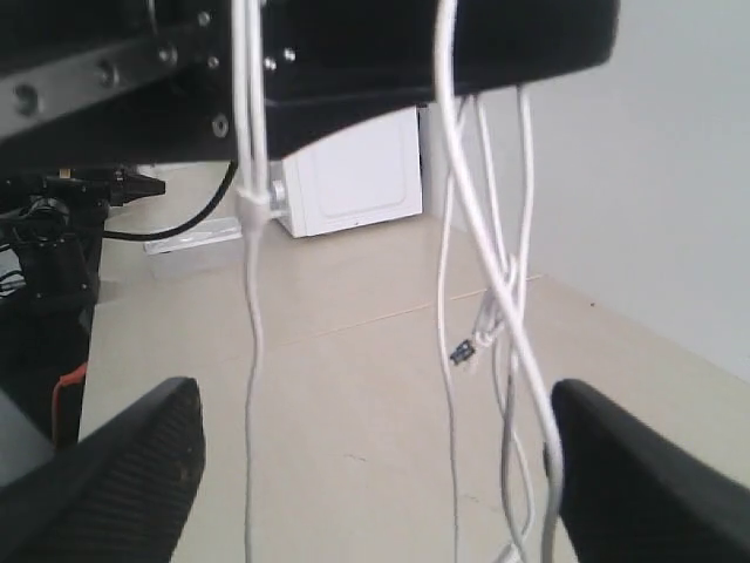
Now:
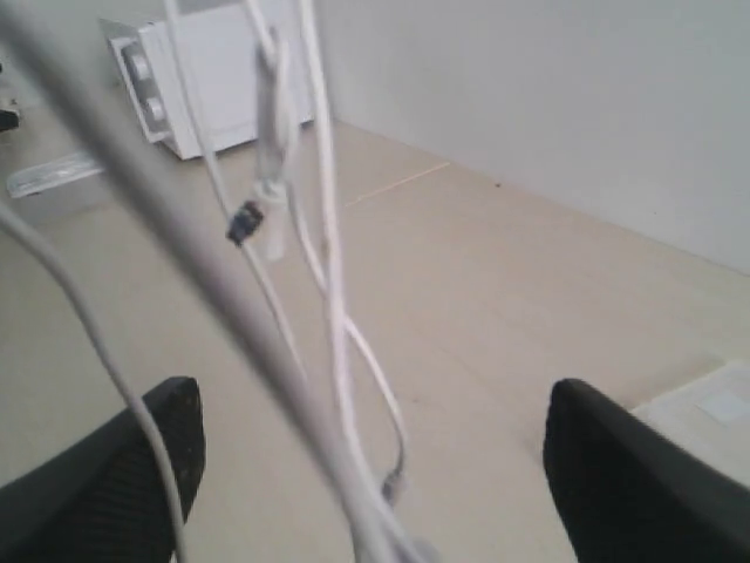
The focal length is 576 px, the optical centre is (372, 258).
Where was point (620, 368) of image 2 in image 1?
hidden
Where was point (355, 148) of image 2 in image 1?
[453, 247]
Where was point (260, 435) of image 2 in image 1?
[342, 514]
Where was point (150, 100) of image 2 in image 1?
[276, 182]
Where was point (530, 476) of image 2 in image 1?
out of view
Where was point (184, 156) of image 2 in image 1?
[295, 234]
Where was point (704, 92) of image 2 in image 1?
out of view
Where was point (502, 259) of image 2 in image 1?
[591, 381]
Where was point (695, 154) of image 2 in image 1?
out of view
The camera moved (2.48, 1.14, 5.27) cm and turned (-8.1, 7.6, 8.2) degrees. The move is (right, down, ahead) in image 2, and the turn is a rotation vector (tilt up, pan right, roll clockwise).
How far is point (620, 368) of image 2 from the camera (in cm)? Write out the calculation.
In image 1: hidden, so can't triangulate
Depth by eye ≈ 49.2 cm
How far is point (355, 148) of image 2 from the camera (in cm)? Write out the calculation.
In image 1: (453, 247)
Lens distortion: small
Corrected for the turn = (453, 247) rotated by (8.1, -7.6, -8.2) degrees = (369, 159)
Parallax in x = 369 - 355 = 14 px
Pixels from centre = 369 - 372 = -3 px
Depth = (focal length × move right - pixels from centre × move ahead) / parallax = (576 × 2.48 - (-3) × 5.27) / 14 = (1428.48 - (-15.81)) / 14 = 1444.29 / 14 = 103.2 cm
